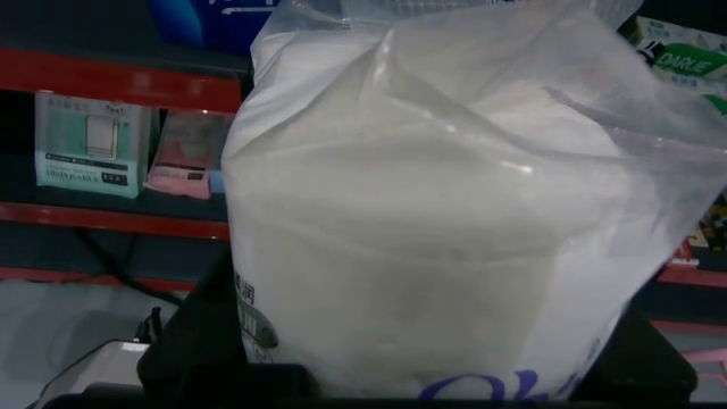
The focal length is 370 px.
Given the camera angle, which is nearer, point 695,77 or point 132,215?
point 695,77

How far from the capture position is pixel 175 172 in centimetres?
72.5

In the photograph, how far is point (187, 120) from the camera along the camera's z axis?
2.541ft

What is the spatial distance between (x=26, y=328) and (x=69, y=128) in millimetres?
697

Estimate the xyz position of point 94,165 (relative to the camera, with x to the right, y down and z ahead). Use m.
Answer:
(-0.500, -0.075, 0.693)

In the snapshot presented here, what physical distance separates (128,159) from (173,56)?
0.44 metres

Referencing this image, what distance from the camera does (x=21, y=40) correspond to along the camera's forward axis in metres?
0.34

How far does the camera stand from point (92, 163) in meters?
0.69

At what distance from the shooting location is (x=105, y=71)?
348mm

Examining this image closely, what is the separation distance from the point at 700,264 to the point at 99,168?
1.31 m

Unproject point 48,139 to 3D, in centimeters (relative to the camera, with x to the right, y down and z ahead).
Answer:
(-57.1, -12.1, 67.3)

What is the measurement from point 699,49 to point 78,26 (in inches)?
25.15

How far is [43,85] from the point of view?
13.92 inches

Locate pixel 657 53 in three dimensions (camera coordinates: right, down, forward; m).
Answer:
(0.320, -0.165, 0.403)

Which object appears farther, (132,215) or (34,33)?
(132,215)

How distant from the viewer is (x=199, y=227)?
0.75m

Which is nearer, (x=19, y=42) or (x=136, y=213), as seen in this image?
(x=19, y=42)

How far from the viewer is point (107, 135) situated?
687 mm

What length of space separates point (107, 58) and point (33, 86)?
81 millimetres

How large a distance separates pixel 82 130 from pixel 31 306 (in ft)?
2.25

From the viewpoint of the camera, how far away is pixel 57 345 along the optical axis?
1.00 metres
